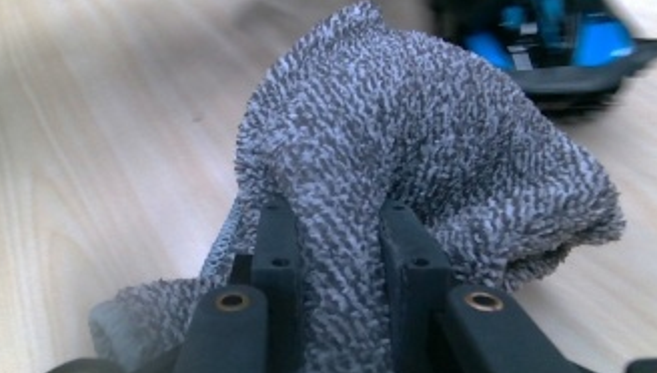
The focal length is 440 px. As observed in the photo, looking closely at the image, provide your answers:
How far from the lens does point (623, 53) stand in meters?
0.158

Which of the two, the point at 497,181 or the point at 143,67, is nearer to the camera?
the point at 497,181

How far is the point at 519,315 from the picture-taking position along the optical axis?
63 millimetres

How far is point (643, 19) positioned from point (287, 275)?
22.8 cm

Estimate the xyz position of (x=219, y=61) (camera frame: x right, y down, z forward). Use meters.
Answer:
(-0.059, -0.067, 0.232)

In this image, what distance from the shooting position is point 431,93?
0.096m

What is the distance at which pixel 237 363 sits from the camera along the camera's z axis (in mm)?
52

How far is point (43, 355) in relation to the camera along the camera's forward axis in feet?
0.489

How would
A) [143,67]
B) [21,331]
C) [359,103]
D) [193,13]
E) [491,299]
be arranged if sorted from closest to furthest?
[491,299], [359,103], [21,331], [143,67], [193,13]

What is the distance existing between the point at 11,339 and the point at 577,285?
204 mm

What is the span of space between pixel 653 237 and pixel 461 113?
0.341 ft

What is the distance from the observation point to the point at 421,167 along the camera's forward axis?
0.095 m

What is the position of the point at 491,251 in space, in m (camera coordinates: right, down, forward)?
(0.032, 0.013, 0.088)

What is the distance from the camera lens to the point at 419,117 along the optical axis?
0.308ft

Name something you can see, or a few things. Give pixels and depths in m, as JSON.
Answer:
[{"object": "bunched grey cloth", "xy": [413, 137], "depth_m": 0.093}]

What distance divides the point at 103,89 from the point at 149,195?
3.36 inches

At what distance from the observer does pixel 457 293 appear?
0.222 feet
